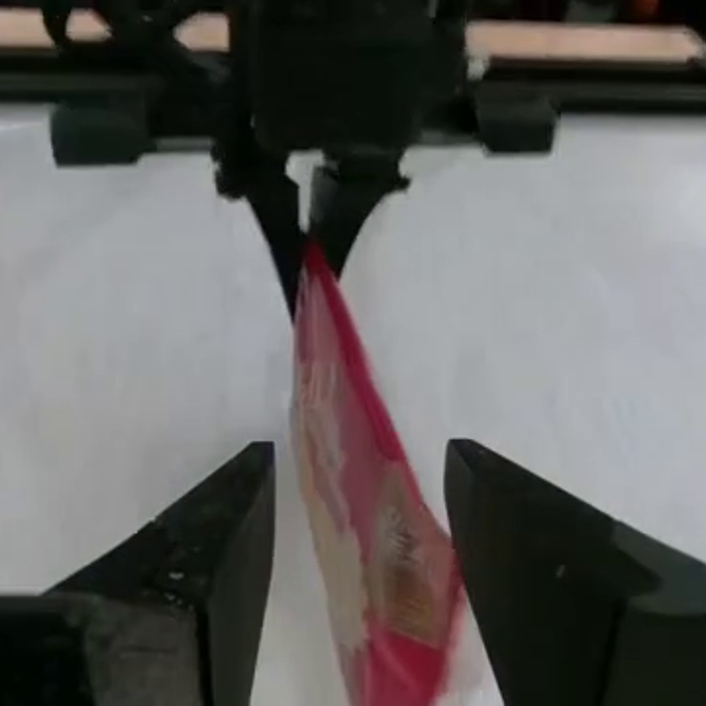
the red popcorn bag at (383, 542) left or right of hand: right
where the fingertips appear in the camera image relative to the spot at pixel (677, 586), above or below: above
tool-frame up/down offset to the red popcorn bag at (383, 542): down by 3.9 centimetres
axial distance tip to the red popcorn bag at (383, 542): 3.1 centimetres
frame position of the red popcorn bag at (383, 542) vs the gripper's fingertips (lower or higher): lower
